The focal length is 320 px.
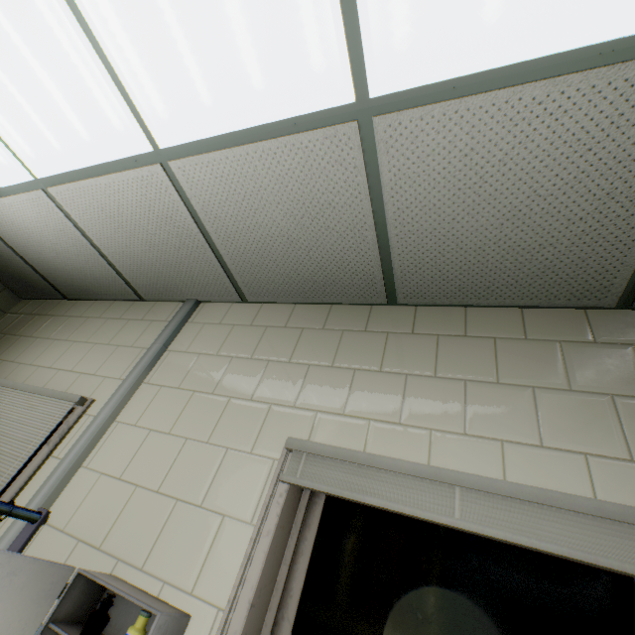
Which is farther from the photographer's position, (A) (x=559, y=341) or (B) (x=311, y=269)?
(B) (x=311, y=269)

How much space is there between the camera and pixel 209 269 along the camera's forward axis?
2039 millimetres

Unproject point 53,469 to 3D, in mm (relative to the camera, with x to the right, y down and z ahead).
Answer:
(-1388, 800, 1667)

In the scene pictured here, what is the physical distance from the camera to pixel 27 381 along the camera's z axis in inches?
89.7

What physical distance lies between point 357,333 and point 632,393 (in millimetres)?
1123

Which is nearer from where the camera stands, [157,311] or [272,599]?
[272,599]

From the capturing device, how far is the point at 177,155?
1.51 m

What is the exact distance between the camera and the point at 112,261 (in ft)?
7.53

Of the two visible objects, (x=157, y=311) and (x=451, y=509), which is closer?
(x=451, y=509)

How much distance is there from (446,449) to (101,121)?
2082 millimetres

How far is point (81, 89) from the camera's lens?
4.56 feet

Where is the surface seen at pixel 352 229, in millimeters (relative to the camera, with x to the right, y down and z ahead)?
(167, -418, 1510)

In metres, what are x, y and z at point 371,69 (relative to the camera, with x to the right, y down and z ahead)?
(0.18, -0.81, 1.04)

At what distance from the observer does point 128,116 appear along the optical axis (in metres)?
1.42

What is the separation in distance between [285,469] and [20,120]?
2150 mm

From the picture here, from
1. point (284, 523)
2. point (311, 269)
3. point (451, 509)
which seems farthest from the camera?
point (311, 269)

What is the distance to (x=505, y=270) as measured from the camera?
1.43 metres

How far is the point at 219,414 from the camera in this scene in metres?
1.62

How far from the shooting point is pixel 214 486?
4.49 ft

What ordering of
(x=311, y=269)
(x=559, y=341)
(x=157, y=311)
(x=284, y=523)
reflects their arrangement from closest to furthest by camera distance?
(x=284, y=523) < (x=559, y=341) < (x=311, y=269) < (x=157, y=311)

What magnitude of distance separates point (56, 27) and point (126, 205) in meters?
0.78

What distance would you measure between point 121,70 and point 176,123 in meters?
0.25

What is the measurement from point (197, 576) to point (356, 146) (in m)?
1.71
